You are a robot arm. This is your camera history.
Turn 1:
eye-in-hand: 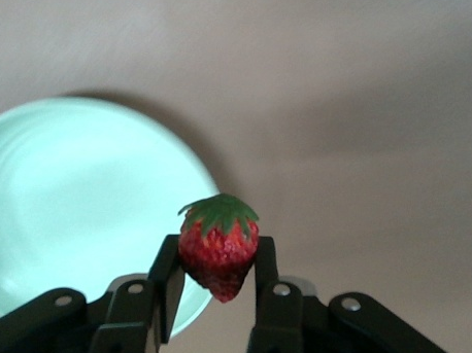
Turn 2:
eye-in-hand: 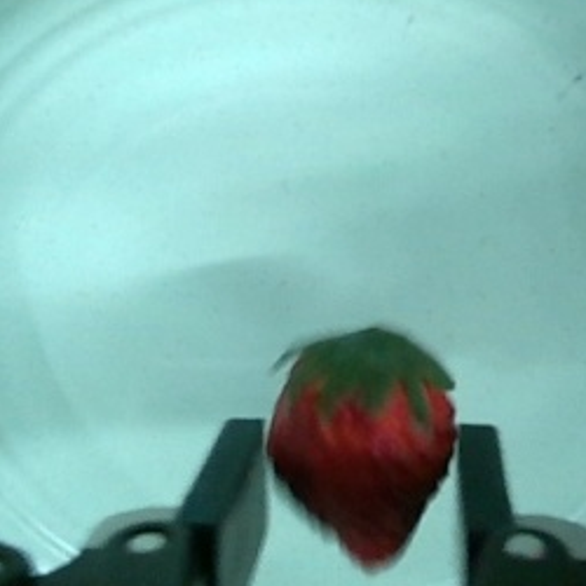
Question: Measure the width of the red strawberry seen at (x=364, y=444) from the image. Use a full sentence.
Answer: The red strawberry seen at (x=364, y=444) has a width of 0.034 m.

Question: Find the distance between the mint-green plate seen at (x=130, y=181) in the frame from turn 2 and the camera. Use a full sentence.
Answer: Relative to the camera, the mint-green plate seen at (x=130, y=181) in the frame from turn 2 sits at a depth of 0.185 m.

